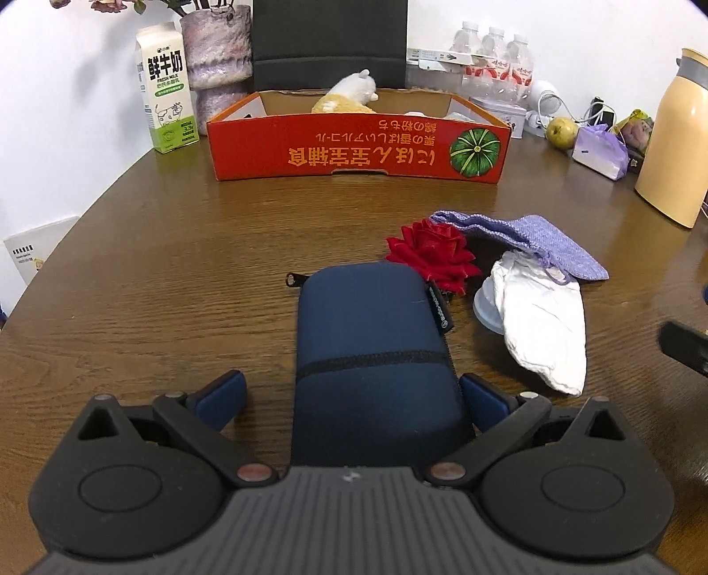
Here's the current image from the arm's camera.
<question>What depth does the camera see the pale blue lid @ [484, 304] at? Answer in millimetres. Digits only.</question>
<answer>177</answer>
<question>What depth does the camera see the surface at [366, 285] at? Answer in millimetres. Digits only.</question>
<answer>167</answer>
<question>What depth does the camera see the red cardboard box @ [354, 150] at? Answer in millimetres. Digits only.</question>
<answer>317</answer>
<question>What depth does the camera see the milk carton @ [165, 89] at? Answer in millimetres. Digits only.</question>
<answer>389</answer>
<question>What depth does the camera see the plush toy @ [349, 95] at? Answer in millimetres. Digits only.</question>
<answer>405</answer>
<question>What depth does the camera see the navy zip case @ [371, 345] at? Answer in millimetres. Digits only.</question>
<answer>139</answer>
